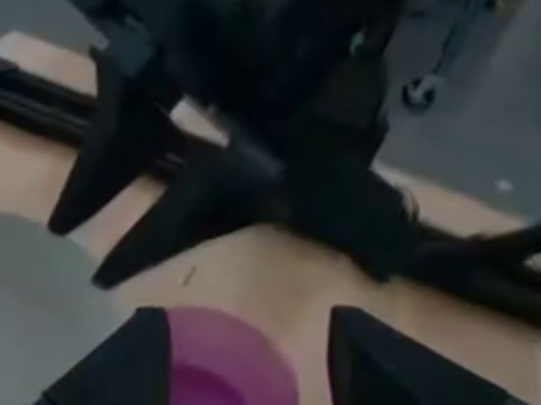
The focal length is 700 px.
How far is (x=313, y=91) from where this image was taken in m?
0.27

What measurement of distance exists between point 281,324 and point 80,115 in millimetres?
301

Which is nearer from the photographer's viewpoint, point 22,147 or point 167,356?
point 167,356

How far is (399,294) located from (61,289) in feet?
1.01

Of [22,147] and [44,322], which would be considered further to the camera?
[22,147]

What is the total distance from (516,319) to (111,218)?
1.244 ft

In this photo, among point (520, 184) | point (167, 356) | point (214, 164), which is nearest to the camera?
point (167, 356)

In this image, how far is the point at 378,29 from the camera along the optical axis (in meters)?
0.28

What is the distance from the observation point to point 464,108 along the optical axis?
2.93 m

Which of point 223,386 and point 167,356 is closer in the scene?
point 167,356

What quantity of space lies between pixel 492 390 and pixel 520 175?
8.732 feet

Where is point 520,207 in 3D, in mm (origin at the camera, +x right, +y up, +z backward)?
(818, -20, -2413)

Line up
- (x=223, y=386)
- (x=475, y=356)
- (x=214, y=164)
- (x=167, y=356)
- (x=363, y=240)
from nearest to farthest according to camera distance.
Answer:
(x=167, y=356), (x=363, y=240), (x=214, y=164), (x=223, y=386), (x=475, y=356)

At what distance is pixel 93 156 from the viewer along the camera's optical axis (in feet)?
0.94

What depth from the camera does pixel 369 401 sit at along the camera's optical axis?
90mm

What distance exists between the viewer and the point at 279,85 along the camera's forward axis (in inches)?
10.06

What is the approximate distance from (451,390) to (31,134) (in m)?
0.64

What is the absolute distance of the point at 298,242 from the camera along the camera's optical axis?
2.153 feet

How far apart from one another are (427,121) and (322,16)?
100.09 inches

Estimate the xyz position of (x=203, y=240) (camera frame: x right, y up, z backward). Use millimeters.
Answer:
(-28, -15, -284)

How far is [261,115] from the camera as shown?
260mm

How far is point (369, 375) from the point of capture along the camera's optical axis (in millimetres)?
89

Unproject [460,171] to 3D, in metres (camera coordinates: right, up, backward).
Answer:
(0.640, 0.105, -2.483)
